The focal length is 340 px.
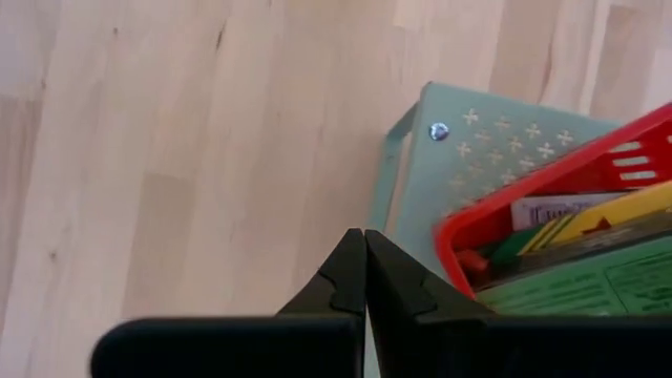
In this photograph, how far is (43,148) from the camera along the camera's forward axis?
28.5 cm

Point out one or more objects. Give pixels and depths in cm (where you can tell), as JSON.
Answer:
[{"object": "pale green perforated metal box", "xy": [478, 147], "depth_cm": 16.2}, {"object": "boxes", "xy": [588, 252]}]

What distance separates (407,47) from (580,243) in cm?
22.1

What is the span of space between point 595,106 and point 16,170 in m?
0.504

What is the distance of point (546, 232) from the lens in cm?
13.9

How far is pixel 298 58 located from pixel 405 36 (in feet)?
0.311

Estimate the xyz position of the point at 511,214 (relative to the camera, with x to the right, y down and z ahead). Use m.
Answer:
(0.078, 0.012, 0.150)

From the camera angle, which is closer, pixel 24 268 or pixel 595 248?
pixel 595 248

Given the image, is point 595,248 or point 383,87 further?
point 383,87

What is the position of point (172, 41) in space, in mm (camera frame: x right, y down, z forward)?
(-137, -124, 288)

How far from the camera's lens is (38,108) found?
284mm

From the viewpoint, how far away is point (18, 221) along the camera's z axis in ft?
0.934

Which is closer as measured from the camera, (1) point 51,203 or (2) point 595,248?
(2) point 595,248

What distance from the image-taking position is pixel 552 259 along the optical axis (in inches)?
5.04

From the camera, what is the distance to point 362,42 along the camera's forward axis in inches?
11.57

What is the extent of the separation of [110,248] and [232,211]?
0.108 m

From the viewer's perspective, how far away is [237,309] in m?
0.293

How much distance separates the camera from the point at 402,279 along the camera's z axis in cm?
7.2
